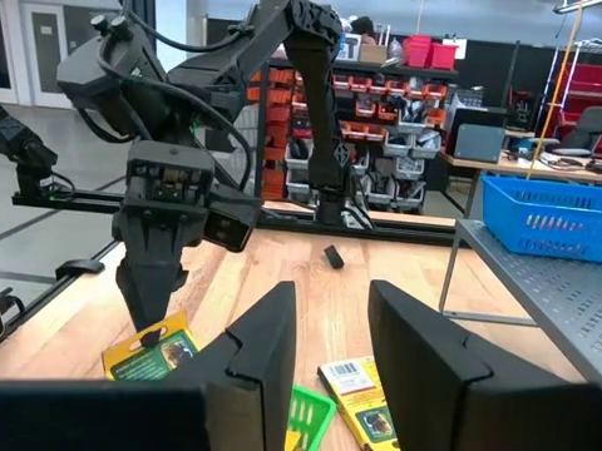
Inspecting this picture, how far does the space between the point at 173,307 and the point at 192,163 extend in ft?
0.99

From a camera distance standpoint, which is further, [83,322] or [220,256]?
[220,256]

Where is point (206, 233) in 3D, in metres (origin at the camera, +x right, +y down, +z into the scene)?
(-0.086, 0.007, 0.363)

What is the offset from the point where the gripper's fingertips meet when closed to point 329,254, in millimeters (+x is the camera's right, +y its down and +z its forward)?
(38, 30, 564)

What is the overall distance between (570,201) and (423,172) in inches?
76.94

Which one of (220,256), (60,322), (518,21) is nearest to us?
(60,322)

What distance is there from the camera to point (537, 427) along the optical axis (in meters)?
0.04

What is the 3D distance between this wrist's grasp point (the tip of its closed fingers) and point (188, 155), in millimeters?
191

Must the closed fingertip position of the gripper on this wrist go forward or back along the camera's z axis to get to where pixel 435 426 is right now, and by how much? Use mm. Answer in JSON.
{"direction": "back", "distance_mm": 42}

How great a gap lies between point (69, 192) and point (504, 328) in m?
0.83

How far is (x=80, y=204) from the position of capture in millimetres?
803

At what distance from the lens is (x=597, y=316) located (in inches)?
12.22

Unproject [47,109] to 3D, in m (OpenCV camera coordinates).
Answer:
(-3.483, -1.590, 5.424)

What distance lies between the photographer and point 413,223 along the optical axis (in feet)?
2.80

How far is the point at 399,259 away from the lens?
0.72 meters

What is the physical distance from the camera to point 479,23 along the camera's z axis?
4.66 m

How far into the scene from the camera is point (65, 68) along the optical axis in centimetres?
29.6

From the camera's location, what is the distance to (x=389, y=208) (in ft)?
8.04

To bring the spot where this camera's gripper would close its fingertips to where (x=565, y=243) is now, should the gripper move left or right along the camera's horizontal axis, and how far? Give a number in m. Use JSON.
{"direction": "right", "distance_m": 0.256}

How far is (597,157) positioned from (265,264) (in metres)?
3.00

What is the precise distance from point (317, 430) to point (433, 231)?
61.1 centimetres

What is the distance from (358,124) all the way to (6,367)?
218.7 centimetres

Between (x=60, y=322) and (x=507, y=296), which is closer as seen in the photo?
(x=60, y=322)

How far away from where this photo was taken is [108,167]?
392.4 centimetres

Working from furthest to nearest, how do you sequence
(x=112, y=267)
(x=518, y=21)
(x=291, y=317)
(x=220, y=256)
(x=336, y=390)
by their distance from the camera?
(x=518, y=21), (x=220, y=256), (x=112, y=267), (x=336, y=390), (x=291, y=317)

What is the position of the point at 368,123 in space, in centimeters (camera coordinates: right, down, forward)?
(38.6, -59.0, 234.7)

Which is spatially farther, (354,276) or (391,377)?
(354,276)
